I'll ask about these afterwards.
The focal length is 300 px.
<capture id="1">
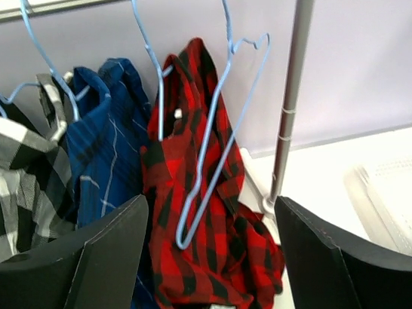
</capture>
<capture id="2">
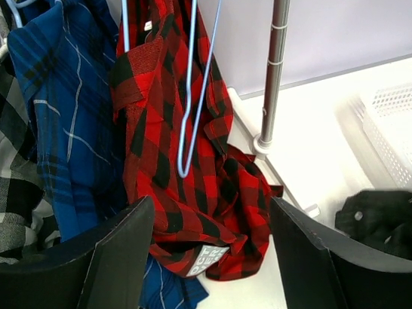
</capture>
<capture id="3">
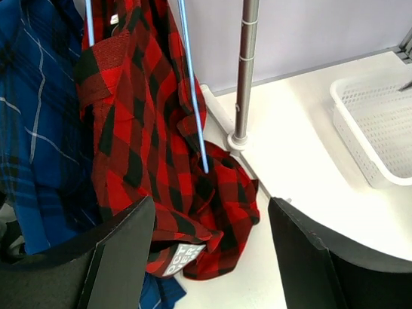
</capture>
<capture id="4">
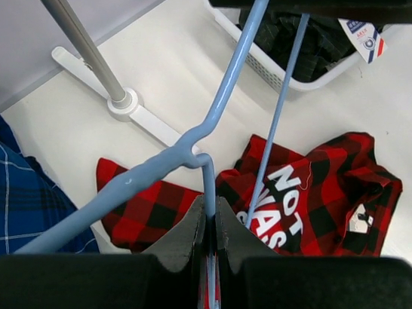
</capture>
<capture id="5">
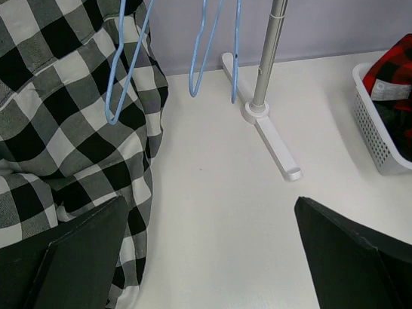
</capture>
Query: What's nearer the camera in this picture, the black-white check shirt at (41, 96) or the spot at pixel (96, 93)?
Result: The black-white check shirt at (41, 96)
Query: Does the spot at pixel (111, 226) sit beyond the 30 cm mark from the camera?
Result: Nope
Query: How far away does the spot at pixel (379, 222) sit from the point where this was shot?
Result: 55.1 cm
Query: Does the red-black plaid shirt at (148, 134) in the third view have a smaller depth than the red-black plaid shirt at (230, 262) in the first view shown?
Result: Yep
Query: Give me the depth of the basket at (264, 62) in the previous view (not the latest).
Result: 44.9 cm
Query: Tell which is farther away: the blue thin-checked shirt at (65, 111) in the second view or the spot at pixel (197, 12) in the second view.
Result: The spot at pixel (197, 12) in the second view
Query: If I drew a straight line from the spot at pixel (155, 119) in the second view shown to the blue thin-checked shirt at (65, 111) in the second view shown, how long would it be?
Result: 8.8 cm
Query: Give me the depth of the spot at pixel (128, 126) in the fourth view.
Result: 53.5 cm
